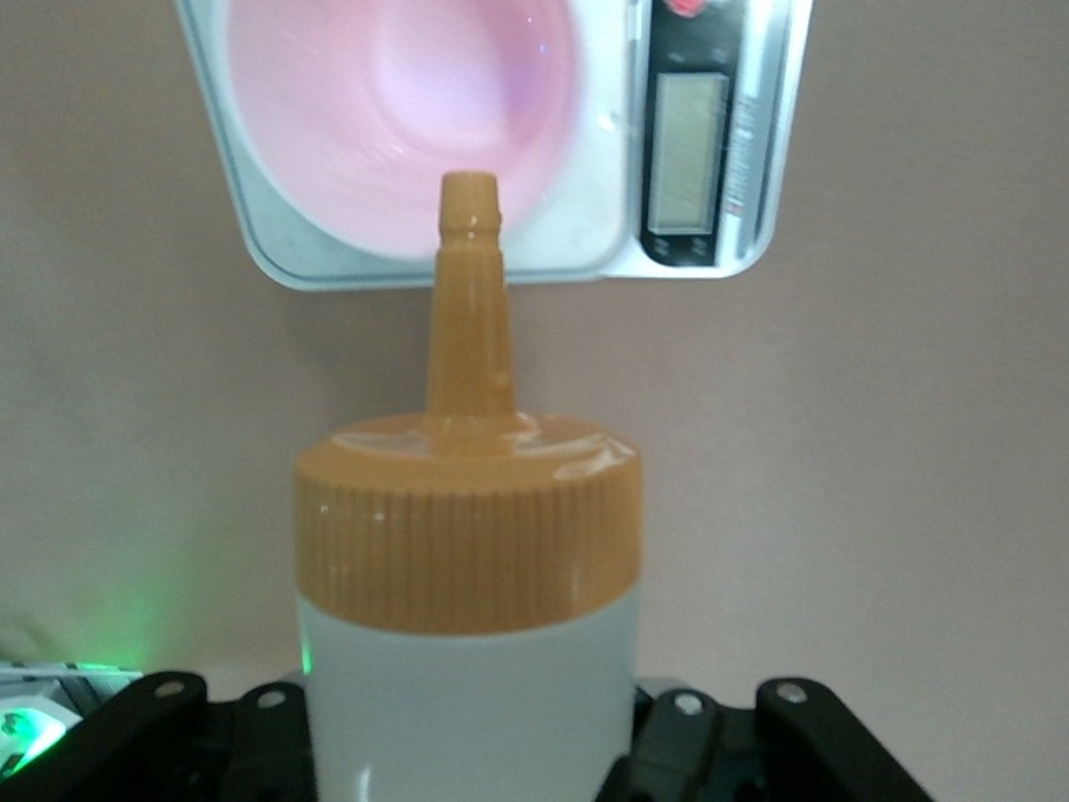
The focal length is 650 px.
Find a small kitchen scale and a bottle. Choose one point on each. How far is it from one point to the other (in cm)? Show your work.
Small kitchen scale: at (628, 121), depth ≈ 21.5 cm
Bottle: at (470, 530), depth ≈ 8.0 cm
Gap in the image plane ≈ 11.7 cm
Depth gap = 21.5 − 8.0 = 13.5 cm
Distance = √(gap in the image plane² + depth gap²) = √(11.7² + 13.5²) = 17.9 cm
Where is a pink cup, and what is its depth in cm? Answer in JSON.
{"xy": [361, 99], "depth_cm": 20.2}
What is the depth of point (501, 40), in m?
0.200
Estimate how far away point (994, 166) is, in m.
0.247
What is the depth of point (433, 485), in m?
0.081
